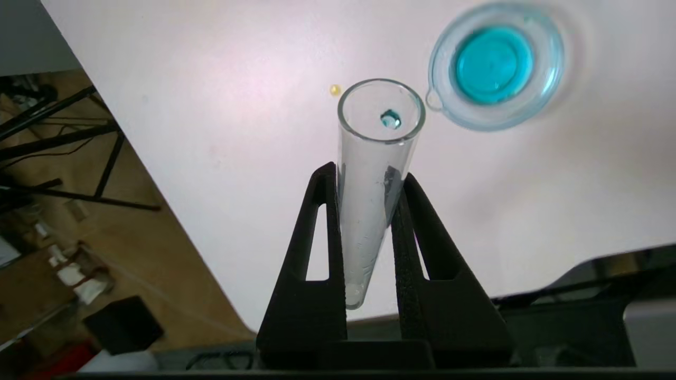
**Question:** Which is farther out, the point at 243,36 or the point at 34,347?
**Answer:** the point at 34,347

**Question:** How far is the point at 278,165 from me, looking through this camera? No need to be exact.
**Answer:** 0.4 m

**Question:** Along the viewing direction, how far away is the point at 83,183? No need to be exact.
**Answer:** 1.8 m

**Question:** The point at 29,208 — depth? No need to be exact.
**Answer:** 2.0 m

